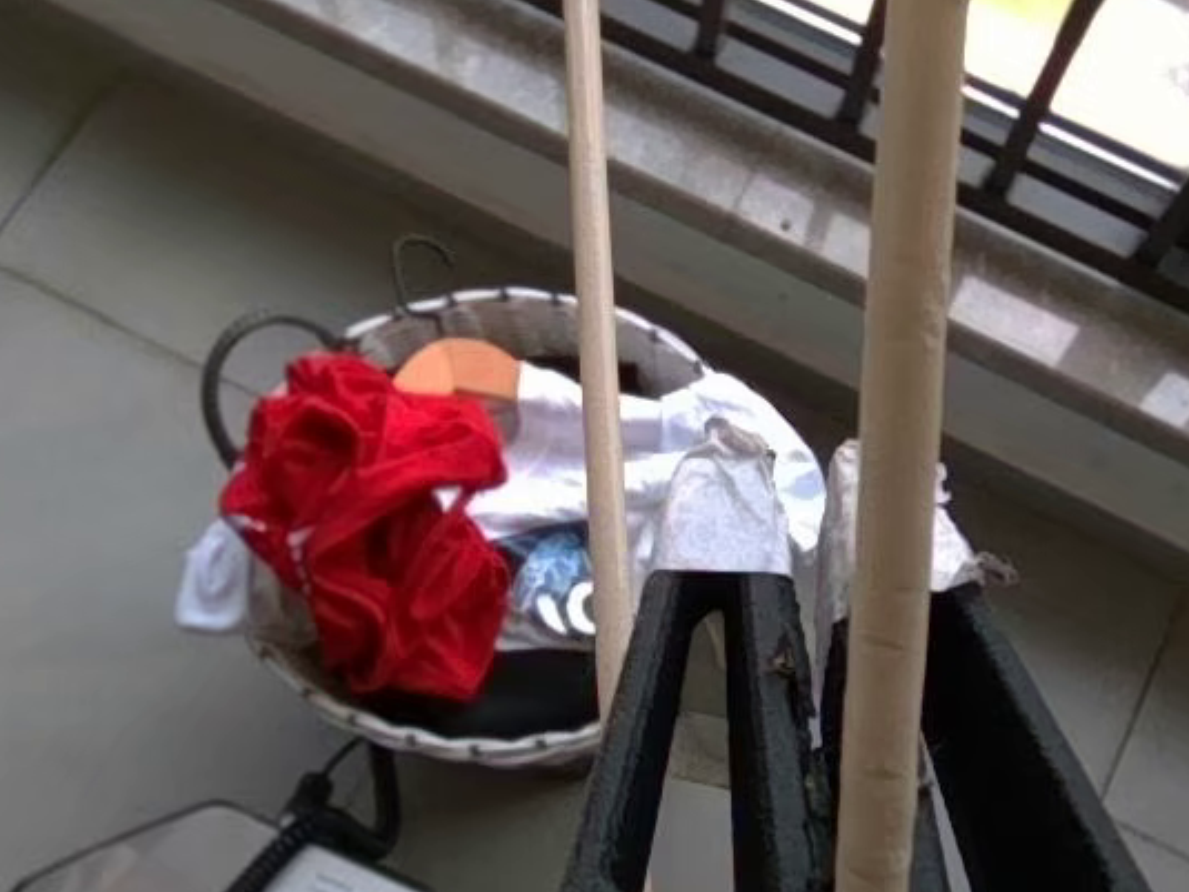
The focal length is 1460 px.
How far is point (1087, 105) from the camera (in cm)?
107.6
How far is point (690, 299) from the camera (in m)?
1.309
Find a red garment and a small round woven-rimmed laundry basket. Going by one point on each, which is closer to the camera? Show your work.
Red garment: pixel (390, 563), depth ≈ 92.6 cm
Small round woven-rimmed laundry basket: pixel (518, 319), depth ≈ 107.3 cm
Depths: 92.6 < 107.3
Closer: red garment
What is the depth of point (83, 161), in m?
1.437
